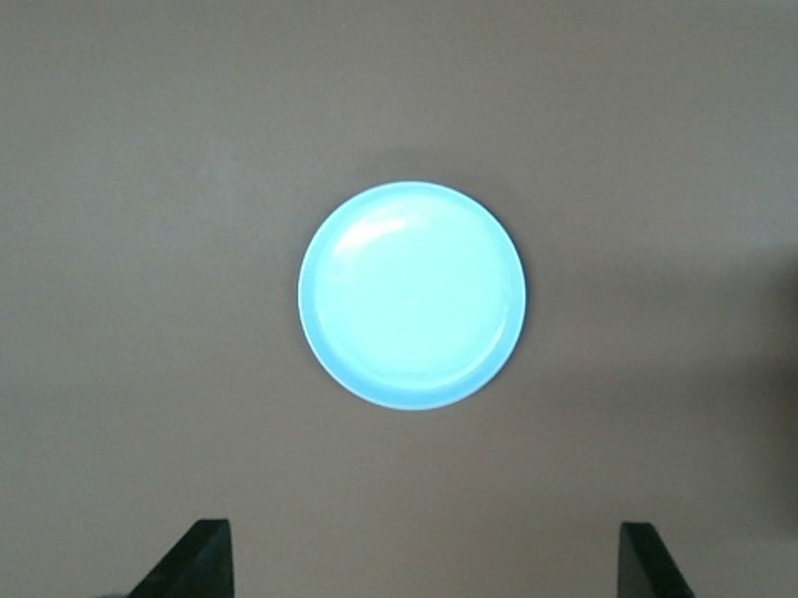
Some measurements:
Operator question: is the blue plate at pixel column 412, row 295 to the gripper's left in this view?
Yes
